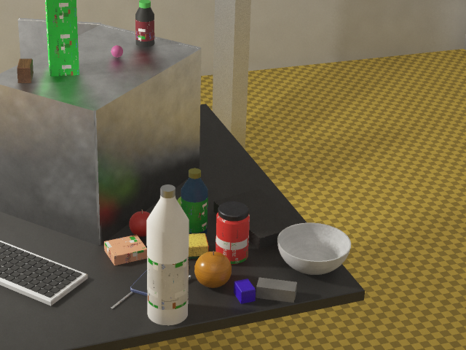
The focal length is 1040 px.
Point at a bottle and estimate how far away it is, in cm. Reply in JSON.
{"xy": [195, 202], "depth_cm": 250.6}
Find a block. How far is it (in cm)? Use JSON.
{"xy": [276, 289], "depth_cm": 231.8}
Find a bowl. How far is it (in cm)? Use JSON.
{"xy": [313, 247], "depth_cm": 250.5}
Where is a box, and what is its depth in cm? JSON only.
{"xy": [125, 249], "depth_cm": 244.9}
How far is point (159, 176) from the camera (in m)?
2.68
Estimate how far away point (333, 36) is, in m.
5.76
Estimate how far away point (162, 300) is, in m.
2.21
